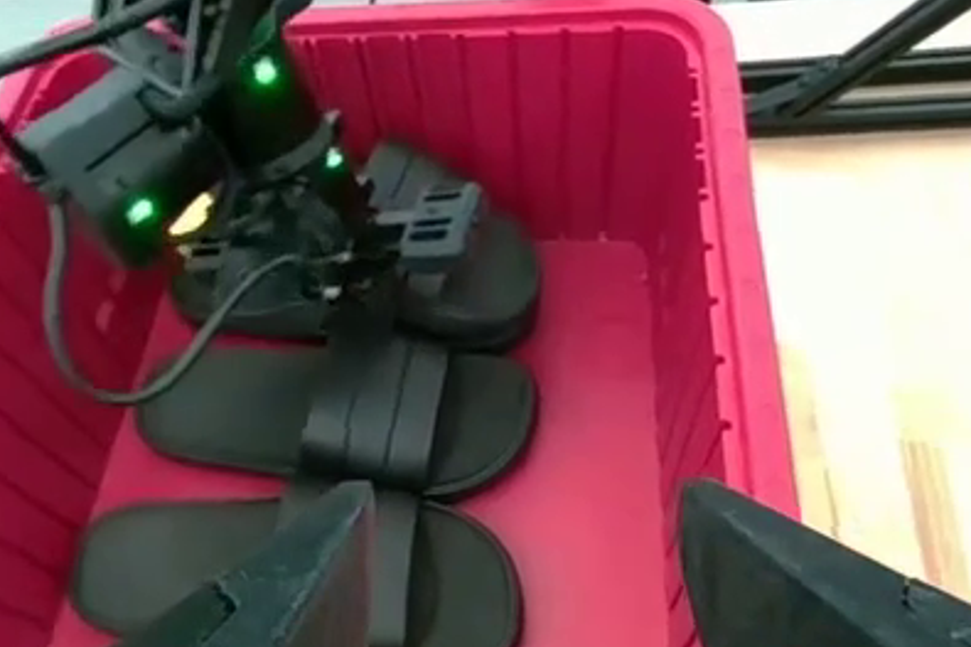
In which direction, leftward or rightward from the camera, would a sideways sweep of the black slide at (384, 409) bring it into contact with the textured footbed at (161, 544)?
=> leftward
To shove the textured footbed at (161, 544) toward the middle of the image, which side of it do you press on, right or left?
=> left
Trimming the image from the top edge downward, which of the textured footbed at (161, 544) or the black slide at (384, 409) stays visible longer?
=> the textured footbed
